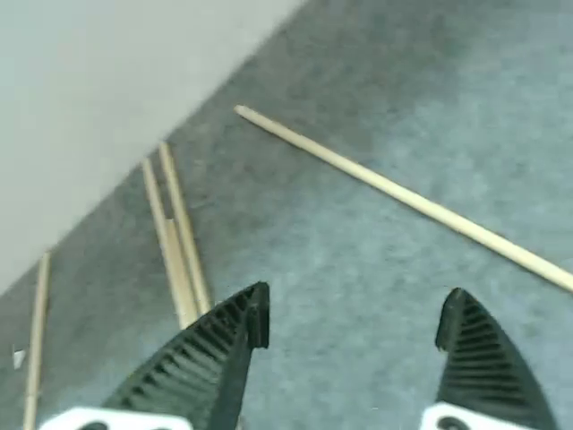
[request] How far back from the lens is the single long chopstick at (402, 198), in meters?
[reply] 0.199 m
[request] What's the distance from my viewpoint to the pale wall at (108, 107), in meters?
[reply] 0.273 m
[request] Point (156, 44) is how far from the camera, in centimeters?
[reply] 25.0 cm
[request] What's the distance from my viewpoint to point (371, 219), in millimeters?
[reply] 204 mm
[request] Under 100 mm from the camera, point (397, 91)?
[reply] No
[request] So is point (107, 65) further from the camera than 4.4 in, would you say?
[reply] Yes
